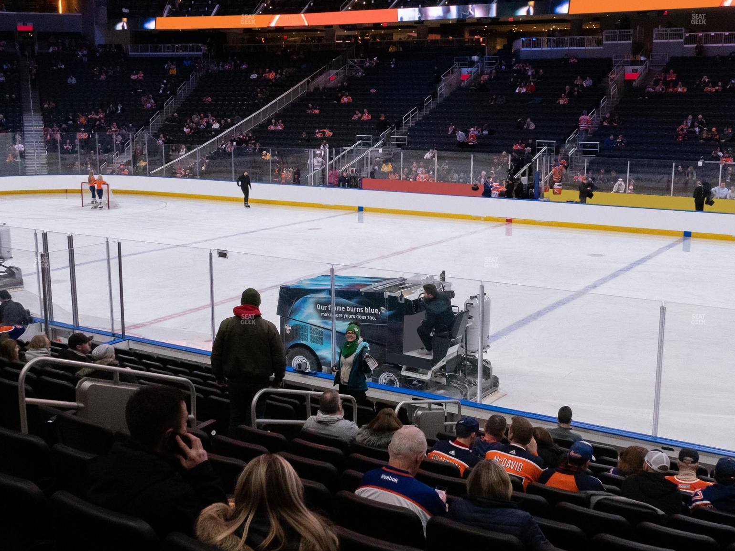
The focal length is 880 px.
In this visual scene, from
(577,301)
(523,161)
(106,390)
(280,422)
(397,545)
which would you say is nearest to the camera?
(397,545)

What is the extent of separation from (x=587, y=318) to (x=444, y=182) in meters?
20.0

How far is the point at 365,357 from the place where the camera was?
29.0ft

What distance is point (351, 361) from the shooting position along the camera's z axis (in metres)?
8.71

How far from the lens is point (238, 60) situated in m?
46.2

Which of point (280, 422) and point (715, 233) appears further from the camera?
point (715, 233)

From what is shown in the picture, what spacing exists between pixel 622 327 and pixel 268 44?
43.7 m

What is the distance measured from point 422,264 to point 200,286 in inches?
331

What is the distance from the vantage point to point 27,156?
34838 mm

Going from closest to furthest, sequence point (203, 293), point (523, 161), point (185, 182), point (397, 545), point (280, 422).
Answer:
point (397, 545) → point (280, 422) → point (203, 293) → point (523, 161) → point (185, 182)

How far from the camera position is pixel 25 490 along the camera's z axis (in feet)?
11.2

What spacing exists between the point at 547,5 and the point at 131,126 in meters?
19.9

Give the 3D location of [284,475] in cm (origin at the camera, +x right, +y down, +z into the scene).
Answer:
(-28, 68, 299)

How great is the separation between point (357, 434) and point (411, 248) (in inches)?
611

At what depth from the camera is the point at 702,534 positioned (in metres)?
4.58

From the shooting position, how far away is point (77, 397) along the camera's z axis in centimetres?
568

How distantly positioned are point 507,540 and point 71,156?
3448 cm

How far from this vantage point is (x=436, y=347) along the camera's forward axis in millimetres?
9801

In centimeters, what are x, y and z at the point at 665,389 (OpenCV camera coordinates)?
(295, 113, 877)

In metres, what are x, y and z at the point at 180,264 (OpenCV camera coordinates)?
(-2.49, -0.15, 11.74)

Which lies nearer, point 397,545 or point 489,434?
point 397,545

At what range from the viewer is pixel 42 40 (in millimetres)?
47881

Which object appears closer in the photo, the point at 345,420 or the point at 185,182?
the point at 345,420
